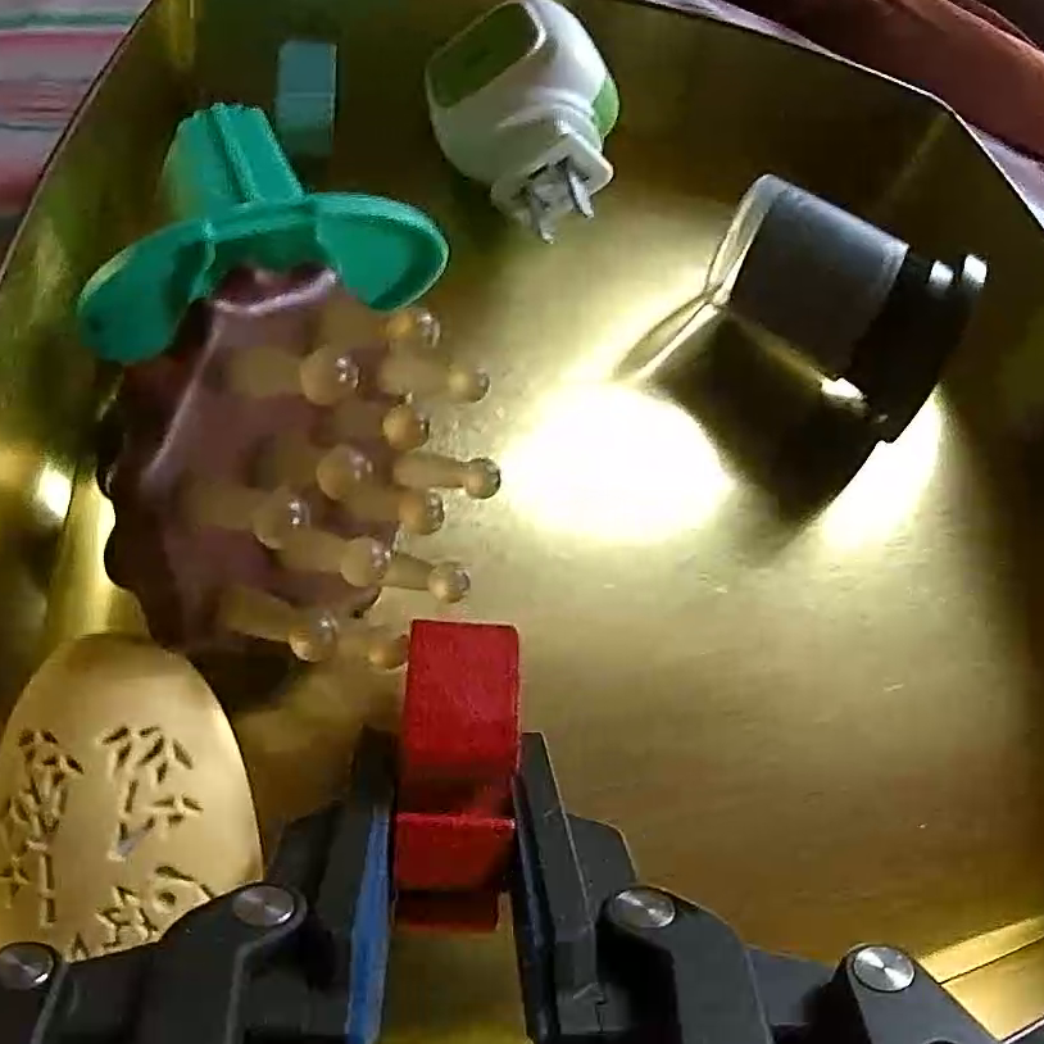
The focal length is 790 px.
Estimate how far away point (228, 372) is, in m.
0.099
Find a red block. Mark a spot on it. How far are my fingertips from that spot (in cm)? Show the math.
Where the fingertips would meet: at (442, 751), depth ≈ 13.1 cm
Red block: at (457, 752), depth ≈ 10.7 cm
Ahead = object depth - fingertip depth = 10.7 - 13.1 = -2.4 cm
Right of the fingertips ≈ 0.2 cm
Down from the fingertips ≈ -0.6 cm
Straight-line distance = sqrt(ahead^2 + right^2 + down^2) = sqrt((-2.4)^2 + 0.2^2 + (-0.6)^2) = 2.5 cm
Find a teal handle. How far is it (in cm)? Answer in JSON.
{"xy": [248, 231], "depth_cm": 14.0}
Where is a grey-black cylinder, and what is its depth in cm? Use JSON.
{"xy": [834, 304], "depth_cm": 17.6}
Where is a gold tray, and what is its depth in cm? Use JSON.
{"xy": [898, 673], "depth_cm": 16.6}
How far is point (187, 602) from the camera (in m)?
0.101
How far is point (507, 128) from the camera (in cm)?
17.7
